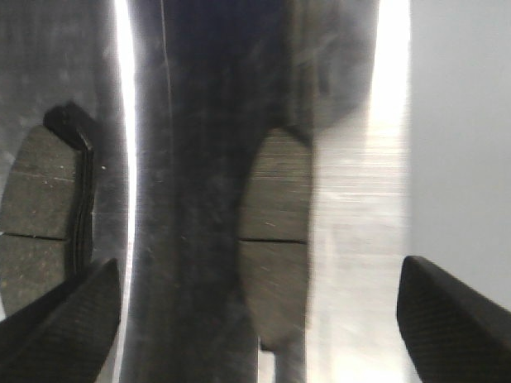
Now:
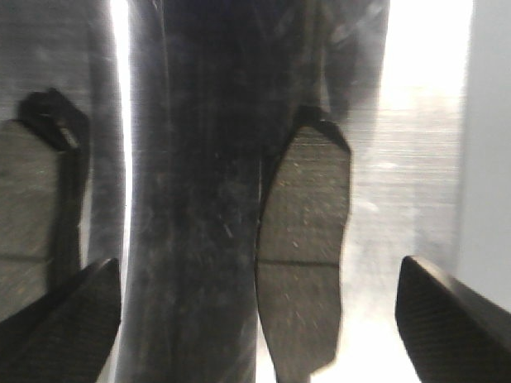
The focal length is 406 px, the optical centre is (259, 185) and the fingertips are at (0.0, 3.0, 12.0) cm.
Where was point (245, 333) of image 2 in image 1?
[231, 304]
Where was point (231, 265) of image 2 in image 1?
[219, 246]
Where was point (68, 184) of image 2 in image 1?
[84, 177]
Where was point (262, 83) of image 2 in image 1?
[241, 96]
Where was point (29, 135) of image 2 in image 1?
[52, 137]
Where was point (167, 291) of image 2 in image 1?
[165, 269]
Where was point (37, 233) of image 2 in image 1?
[58, 217]
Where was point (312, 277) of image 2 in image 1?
[285, 252]
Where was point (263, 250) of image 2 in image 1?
[243, 229]
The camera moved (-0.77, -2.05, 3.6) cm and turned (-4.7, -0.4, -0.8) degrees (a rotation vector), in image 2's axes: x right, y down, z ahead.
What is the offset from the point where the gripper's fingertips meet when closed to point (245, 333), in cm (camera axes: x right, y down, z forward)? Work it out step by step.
In image 1: (231, 304)
Lens distortion: small
Corrected for the turn = (231, 304) rotated by (4.7, 0.4, 0.8) degrees = (233, 268)
Parallax in y = 268 - 333 = -65 px
Pixels from centre = 268 - 185 = 83 px
Depth = (focal length × move down - pixels from centre × move ahead) / parallax = (406 × (-2.05) - 83 × 3.6) / (-65) = (-832.3 - 298.8) / (-65) = -1131.1 / (-65) = 17.4 cm
Right of the camera = (x - centre x) × depth / focal length = (245 - 259) × 17.4 / 406 = -0.6 cm
Down from the camera = (y - centre y) × depth / focal length = (333 - 185) × 17.4 / 406 = 6.3 cm
From the fingertips = (right, down, depth) - fingertips = (-0.6, 6.3, 17.4) - (0.0, 3.0, 12.0) = (-0.6, 3.3, 5.4) cm
Between the fingers? no
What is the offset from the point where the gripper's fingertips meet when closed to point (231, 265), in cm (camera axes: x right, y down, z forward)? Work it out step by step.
In image 1: (219, 246)
Lens distortion: small
Corrected for the turn = (219, 246) rotated by (4.7, 0.4, 0.8) degrees = (222, 212)
Parallax in y = 212 - 265 = -53 px
Pixels from centre = 212 - 185 = 27 px
Depth = (focal length × move down - pixels from centre × move ahead) / parallax = (406 × (-2.05) - 27 × 3.6) / (-53) = (-832.3 - 97.2) / (-53) = -929.5 / (-53) = 17.5 cm
Right of the camera = (x - centre x) × depth / focal length = (231 - 259) × 17.5 / 406 = -1.2 cm
Down from the camera = (y - centre y) × depth / focal length = (265 - 185) × 17.5 / 406 = 3.4 cm
From the fingertips = (right, down, depth) - fingertips = (-1.2, 3.4, 17.5) - (0.0, 3.0, 12.0) = (-1.2, 0.4, 5.5) cm
Between the fingers? no
